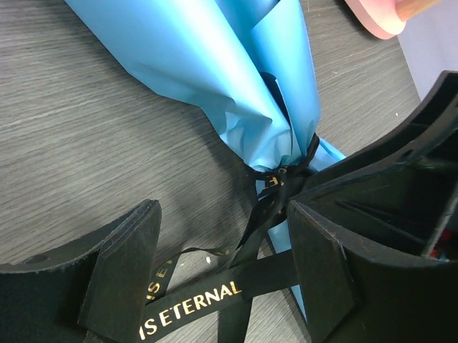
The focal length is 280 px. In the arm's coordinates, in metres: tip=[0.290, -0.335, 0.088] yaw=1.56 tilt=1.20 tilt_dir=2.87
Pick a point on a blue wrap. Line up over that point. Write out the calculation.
Blue wrap: pixel (202, 53)
Spot straight below the gripper: (170, 217)
Offset right in the picture ≈ -0.019 m (as if seen from straight overhead; perspective puts the point's pixel right of the landing spot)
Offset up in the picture ≈ 0.081 m
Picture right, in the arm's axes = (cos(yaw), sin(yaw)) = (cos(1.56), sin(1.56)) = (0.011, 1.000)
Picture up, in the arm's axes = (-sin(yaw), cos(yaw)) = (-1.000, 0.011)
Move = offset right × picture right + offset up × picture up = -0.019 × (0.011, 1.000) + 0.081 × (-1.000, 0.011) = (-0.081, -0.018) m
New position = tip + move = (0.290, -0.335) + (-0.081, -0.018) = (0.209, -0.353) m
Length of the move = √((-0.081)² + (-0.018)²) = 0.083 m
Lined up already (within 0.02 m)? 0.083 ≥ 0.02, so no
